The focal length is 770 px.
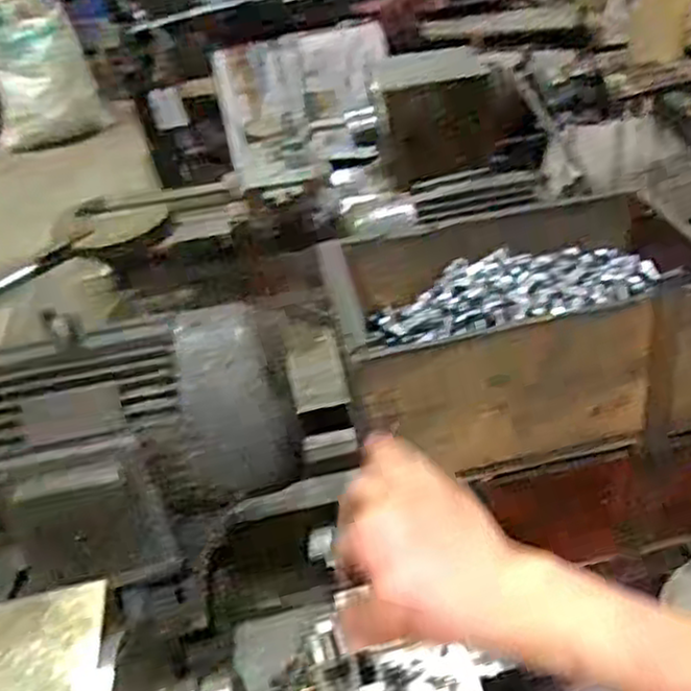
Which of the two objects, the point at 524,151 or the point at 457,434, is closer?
the point at 457,434

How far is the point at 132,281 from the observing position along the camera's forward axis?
1444 millimetres

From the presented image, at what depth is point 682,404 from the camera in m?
0.705

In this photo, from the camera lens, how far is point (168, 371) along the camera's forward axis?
72.8 centimetres

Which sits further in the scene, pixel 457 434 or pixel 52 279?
pixel 52 279

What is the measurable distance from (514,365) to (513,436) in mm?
65

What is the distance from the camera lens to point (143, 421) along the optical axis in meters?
0.716

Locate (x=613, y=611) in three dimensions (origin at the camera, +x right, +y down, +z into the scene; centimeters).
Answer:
(12.9, 12.8, 34.2)

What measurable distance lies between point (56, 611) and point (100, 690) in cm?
7.3

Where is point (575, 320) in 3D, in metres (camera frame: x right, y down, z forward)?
(0.195, -0.020, 0.636)

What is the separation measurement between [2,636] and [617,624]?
14.55 inches

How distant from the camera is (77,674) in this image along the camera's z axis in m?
0.446

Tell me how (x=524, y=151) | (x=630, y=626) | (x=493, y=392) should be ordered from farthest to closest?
1. (x=524, y=151)
2. (x=493, y=392)
3. (x=630, y=626)

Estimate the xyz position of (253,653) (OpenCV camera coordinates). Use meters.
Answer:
(-0.101, 0.342, 0.829)

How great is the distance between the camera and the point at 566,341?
0.640 metres

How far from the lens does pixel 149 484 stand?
71.5cm

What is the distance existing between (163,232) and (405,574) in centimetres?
114.8

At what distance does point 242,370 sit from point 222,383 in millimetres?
22

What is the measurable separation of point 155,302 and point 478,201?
60.8 cm

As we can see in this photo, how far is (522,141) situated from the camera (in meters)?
1.293

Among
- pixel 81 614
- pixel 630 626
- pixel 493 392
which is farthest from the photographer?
pixel 493 392

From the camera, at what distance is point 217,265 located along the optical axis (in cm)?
141.9

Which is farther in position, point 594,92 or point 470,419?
point 594,92
